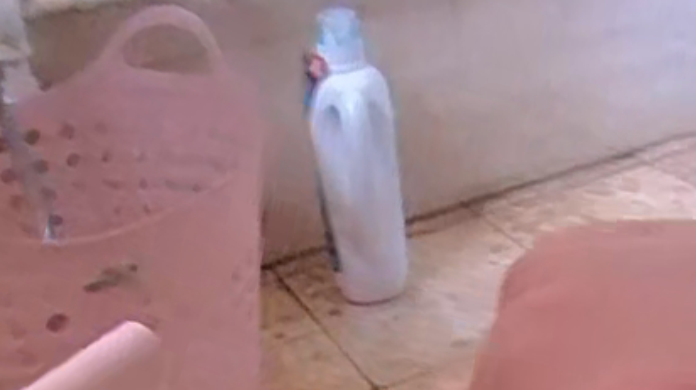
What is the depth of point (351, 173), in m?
1.21
